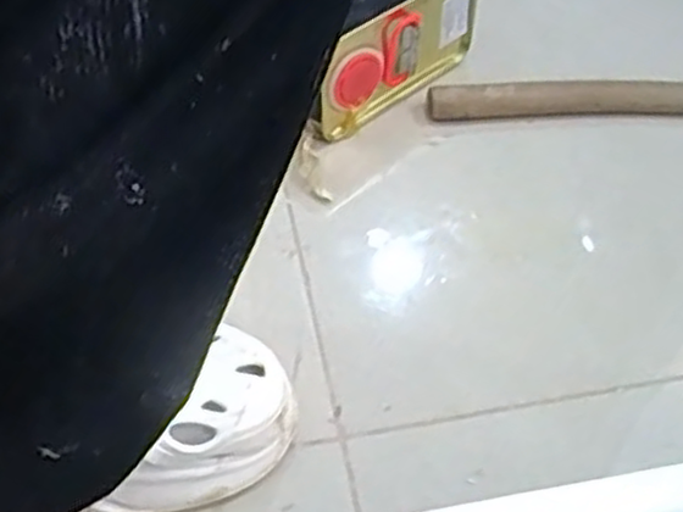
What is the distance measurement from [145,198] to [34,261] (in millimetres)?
43

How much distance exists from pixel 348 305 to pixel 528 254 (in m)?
0.123

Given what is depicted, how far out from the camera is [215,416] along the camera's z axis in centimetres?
45.0

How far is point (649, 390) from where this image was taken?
51.8 cm

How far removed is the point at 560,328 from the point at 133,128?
0.372 m

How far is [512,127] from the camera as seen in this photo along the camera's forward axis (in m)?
0.666

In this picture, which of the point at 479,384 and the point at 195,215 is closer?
the point at 195,215

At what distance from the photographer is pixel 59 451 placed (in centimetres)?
35.2

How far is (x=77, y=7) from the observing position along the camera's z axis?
187mm

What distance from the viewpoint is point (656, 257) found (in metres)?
0.566

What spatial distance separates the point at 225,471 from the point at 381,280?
0.174 m

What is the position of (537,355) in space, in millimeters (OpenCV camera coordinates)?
(119, 61, 528)

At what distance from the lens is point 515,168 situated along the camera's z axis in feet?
2.068

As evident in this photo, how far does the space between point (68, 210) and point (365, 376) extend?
1.006 feet

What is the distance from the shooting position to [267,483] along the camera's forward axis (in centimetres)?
48.4

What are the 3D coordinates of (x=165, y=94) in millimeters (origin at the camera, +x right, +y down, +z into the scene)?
(-44, -40, 220)

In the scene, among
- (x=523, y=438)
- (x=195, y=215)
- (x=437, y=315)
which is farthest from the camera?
(x=437, y=315)

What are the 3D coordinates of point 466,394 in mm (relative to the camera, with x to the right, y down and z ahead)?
(74, 82, 513)

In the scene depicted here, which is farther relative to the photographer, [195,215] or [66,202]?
[195,215]

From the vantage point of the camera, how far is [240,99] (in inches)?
8.90

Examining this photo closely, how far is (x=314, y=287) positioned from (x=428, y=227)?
0.297ft

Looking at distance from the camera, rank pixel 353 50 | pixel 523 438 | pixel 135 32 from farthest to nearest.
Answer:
1. pixel 353 50
2. pixel 523 438
3. pixel 135 32
